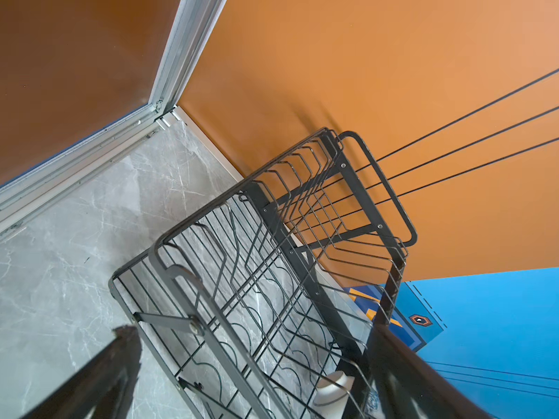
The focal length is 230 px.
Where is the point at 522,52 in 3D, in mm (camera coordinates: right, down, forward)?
(247, -151, 266)

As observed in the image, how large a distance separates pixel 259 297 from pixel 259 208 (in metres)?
0.164

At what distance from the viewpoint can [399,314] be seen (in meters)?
0.635

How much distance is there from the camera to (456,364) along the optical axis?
2.205 ft

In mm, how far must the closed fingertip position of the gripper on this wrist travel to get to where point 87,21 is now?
322

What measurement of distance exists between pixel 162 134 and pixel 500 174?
0.532 metres

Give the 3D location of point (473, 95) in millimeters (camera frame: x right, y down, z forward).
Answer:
(229, -127, 302)

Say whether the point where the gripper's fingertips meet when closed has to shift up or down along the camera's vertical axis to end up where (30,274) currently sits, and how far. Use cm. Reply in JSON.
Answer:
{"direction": "down", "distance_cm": 2.6}

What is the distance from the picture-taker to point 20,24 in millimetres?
171

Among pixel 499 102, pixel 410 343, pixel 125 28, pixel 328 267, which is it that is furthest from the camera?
pixel 410 343

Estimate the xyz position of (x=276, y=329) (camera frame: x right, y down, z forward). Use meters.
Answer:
(-0.008, 0.207, 0.440)

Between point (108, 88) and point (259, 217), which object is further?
point (259, 217)

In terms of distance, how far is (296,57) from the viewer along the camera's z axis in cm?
34.5

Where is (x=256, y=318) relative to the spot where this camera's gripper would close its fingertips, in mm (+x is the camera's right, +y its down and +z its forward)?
(-34, 139, 341)

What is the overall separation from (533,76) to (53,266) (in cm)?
59.1

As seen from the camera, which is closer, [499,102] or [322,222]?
[499,102]

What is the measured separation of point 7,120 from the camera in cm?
22.7

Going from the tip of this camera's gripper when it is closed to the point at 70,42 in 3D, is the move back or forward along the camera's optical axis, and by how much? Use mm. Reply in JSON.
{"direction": "forward", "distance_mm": 126}

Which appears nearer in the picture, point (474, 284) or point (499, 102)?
point (499, 102)

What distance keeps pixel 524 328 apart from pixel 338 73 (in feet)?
1.880

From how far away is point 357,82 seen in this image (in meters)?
0.338

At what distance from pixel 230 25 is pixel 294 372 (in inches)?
22.02

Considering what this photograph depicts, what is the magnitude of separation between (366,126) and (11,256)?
19.67 inches

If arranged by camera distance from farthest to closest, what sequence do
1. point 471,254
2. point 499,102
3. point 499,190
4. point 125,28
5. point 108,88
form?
point 471,254 > point 499,190 > point 108,88 > point 499,102 > point 125,28

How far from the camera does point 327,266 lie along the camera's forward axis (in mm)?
636

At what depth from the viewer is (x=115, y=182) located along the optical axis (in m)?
0.349

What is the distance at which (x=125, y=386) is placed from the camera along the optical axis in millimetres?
75
